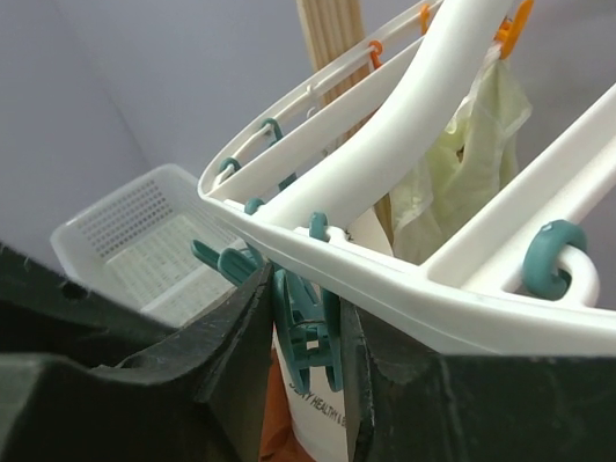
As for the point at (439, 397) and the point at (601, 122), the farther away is the point at (601, 122).
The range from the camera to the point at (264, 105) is 0.657 m.
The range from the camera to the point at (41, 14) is 0.759 m.
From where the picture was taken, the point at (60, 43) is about 0.794 m away.
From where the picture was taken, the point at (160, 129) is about 0.859 m away.
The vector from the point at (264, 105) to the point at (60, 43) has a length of 0.419 m.
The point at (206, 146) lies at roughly 0.814 m from the camera.
